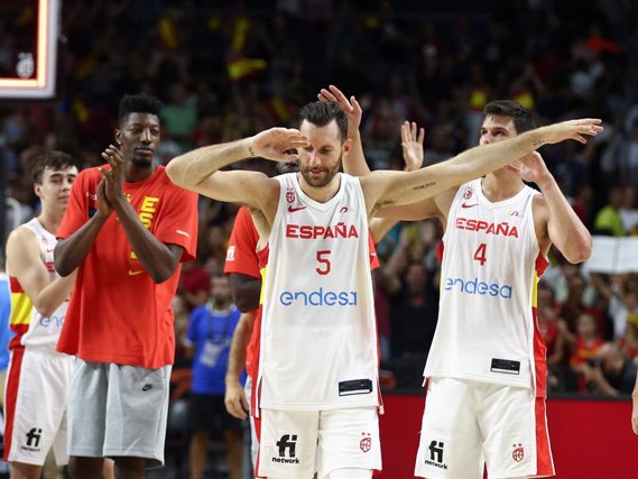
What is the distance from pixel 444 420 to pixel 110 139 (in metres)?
23.0

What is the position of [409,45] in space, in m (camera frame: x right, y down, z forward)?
(1.52, -3.24, 41.70)

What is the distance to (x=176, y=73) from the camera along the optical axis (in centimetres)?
3830

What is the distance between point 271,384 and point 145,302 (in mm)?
1965

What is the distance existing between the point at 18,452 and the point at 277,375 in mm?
3895

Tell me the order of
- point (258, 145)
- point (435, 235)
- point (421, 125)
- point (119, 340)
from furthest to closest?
1. point (421, 125)
2. point (435, 235)
3. point (119, 340)
4. point (258, 145)

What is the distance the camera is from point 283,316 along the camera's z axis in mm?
12718

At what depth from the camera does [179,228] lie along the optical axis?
47.6 feet

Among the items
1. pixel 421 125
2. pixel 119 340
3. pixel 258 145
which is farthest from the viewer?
pixel 421 125

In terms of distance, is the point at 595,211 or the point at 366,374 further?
the point at 595,211

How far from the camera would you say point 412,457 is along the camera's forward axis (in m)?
18.5

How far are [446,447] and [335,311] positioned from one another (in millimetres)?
1289

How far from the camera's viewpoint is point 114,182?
13588mm

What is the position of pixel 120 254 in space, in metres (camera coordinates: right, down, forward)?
(-1.16, 0.08, 14.52)

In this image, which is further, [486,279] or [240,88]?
[240,88]

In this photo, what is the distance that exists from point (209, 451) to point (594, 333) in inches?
174

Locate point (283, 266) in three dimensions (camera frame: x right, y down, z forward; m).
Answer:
(-0.18, 0.14, 12.76)

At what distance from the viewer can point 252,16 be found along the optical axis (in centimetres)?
4153

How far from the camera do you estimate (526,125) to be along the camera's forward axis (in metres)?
14.3

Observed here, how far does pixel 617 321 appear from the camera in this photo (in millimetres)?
27955

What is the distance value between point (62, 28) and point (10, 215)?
1452 cm

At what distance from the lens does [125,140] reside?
1474cm

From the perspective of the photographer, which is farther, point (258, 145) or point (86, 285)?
point (86, 285)
